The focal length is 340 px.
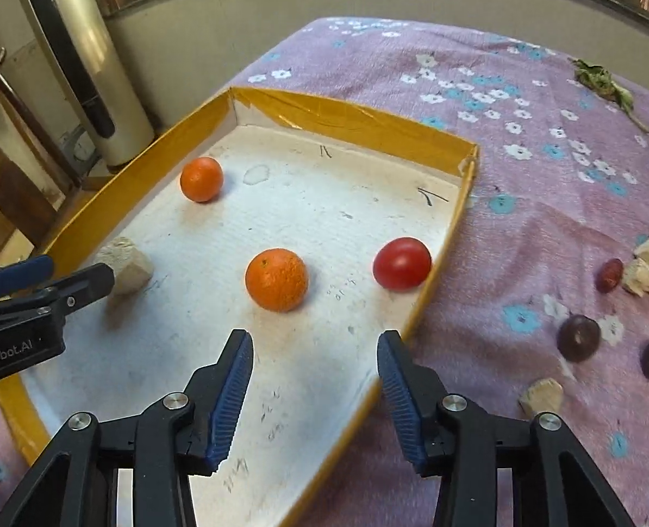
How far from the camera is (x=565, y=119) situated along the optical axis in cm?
27.1

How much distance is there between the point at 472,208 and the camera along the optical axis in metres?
0.218

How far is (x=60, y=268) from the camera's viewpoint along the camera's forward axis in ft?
0.632

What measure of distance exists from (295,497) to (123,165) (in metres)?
1.985

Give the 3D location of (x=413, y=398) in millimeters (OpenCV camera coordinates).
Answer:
(24, 36, 82)

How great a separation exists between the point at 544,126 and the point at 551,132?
0.43 inches

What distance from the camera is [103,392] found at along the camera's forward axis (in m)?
0.164

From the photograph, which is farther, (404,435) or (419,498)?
(419,498)

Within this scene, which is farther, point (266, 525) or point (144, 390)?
point (144, 390)

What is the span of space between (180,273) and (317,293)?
3.70 inches

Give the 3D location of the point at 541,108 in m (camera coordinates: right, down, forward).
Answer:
(0.244, -0.168, 0.285)

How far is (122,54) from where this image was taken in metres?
1.370

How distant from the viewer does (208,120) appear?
10.58 inches

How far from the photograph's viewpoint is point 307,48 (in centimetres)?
40.8

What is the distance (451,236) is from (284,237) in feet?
0.356

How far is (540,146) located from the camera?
0.249 meters

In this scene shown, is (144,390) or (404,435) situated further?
(144,390)

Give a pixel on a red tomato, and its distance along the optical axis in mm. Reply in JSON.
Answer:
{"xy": [402, 264], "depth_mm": 173}

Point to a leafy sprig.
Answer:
[605,85]
